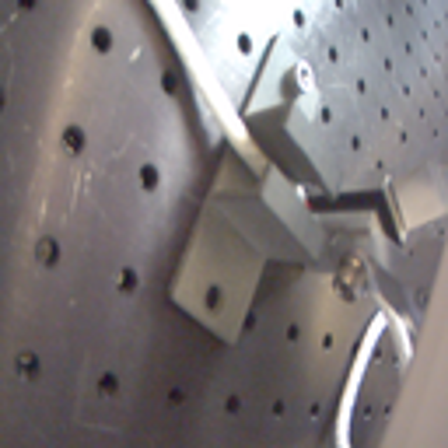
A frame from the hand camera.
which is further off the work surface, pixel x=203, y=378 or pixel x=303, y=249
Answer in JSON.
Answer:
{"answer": "pixel x=303, y=249"}
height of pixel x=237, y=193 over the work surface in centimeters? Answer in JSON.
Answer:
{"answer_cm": 1.7}
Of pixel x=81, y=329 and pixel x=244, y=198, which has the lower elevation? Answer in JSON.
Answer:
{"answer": "pixel x=81, y=329"}
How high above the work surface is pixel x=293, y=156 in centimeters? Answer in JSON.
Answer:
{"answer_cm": 2.2}
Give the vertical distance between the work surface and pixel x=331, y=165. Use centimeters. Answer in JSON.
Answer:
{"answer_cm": 2.8}
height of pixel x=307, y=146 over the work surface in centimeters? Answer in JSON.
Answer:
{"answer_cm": 2.8}
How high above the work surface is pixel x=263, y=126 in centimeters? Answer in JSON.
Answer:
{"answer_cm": 1.6}
